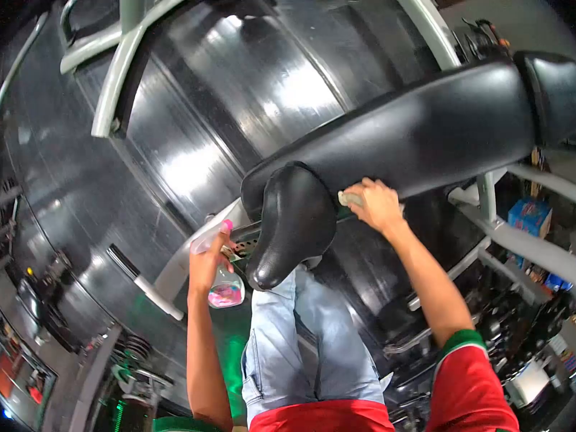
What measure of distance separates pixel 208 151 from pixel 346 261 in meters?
0.816

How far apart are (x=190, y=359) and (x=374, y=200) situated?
0.441 m

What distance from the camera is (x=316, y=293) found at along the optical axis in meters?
0.715

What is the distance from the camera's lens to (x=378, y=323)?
4.160 ft

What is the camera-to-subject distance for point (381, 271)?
111.4 cm

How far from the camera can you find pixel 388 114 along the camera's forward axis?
0.409m

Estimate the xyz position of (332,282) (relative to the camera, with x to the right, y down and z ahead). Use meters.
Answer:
(0.227, 0.342, 1.082)

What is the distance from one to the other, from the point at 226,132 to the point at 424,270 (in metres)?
0.793

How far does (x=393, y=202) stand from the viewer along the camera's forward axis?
16.00 inches

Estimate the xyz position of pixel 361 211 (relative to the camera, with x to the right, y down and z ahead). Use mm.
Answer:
(156, -10, 451)

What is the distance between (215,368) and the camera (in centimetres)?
28.5

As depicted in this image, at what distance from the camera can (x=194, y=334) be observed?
29.7 centimetres

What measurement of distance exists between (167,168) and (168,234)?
0.306 metres

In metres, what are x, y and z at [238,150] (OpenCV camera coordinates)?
(-0.195, -0.257, 0.829)

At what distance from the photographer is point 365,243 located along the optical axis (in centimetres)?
103.8

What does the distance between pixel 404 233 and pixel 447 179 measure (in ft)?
0.694

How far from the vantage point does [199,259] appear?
13.59 inches

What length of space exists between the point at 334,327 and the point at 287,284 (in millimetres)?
223
